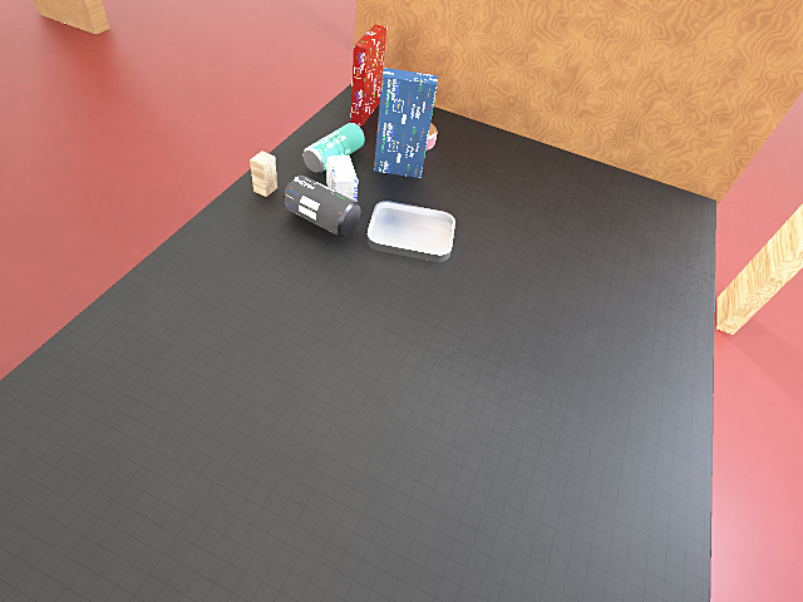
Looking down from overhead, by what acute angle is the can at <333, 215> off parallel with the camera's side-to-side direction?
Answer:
31 degrees
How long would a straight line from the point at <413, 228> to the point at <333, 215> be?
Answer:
15 cm
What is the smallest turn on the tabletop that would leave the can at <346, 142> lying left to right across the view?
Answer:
55 degrees
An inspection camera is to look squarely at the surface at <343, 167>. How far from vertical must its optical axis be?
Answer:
0 degrees
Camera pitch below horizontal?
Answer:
49 degrees
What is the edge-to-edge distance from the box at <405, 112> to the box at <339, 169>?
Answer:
6 cm
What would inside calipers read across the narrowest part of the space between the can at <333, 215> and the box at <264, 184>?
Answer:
6 cm
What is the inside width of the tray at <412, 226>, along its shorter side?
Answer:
11 cm
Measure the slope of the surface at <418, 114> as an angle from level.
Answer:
90 degrees
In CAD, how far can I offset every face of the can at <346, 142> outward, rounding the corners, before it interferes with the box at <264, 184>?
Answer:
8 cm
